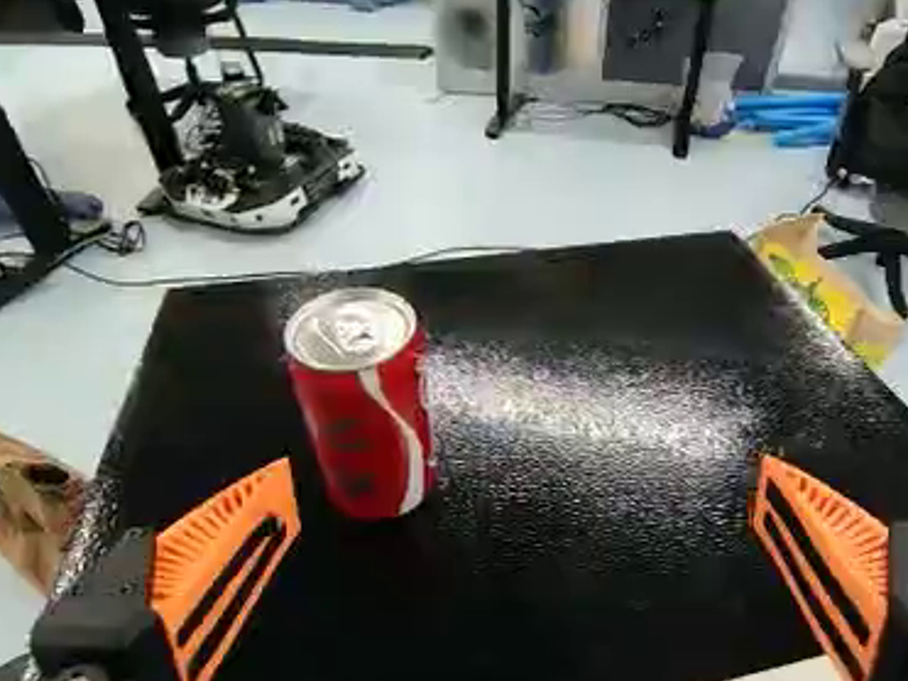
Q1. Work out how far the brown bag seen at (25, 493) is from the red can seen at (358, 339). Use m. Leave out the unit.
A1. 0.991

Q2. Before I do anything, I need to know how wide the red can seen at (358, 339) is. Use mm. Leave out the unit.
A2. 53

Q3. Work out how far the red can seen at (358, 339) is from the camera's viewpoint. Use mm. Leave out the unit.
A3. 252

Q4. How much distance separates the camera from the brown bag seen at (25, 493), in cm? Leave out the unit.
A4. 90.4

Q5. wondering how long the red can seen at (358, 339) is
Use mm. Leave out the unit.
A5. 114

